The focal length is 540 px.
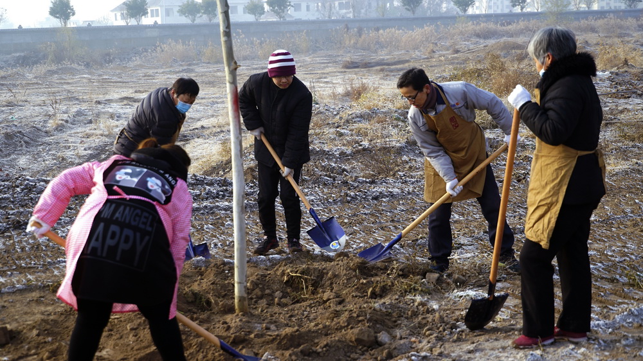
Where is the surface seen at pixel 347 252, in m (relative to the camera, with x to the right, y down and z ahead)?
(0.23, 0.65, 4.81)

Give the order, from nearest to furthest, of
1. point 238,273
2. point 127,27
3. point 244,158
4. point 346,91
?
point 238,273 < point 244,158 < point 346,91 < point 127,27

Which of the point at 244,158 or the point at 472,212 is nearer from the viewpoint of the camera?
the point at 472,212

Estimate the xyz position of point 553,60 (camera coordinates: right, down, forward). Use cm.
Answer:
(116, -60, 270)

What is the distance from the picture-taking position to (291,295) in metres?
3.99

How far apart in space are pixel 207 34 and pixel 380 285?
116ft

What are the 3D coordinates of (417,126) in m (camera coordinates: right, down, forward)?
(0.73, -0.41, 4.06)

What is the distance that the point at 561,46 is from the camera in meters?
2.67

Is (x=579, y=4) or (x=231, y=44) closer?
(x=231, y=44)

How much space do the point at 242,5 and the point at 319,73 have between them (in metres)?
51.6

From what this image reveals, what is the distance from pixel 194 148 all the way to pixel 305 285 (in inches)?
250

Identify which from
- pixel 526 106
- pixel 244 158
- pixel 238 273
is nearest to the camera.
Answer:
pixel 526 106

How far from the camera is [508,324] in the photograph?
3.34 meters

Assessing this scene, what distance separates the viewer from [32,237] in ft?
16.8

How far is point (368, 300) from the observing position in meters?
3.80

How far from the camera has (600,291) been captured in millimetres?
3824

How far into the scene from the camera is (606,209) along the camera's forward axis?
608 centimetres

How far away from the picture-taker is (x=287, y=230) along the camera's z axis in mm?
4891

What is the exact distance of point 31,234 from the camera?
16.9ft

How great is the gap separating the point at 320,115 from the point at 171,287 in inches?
346

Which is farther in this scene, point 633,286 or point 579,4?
point 579,4

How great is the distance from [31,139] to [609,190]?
949cm

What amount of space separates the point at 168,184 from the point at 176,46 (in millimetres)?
30415
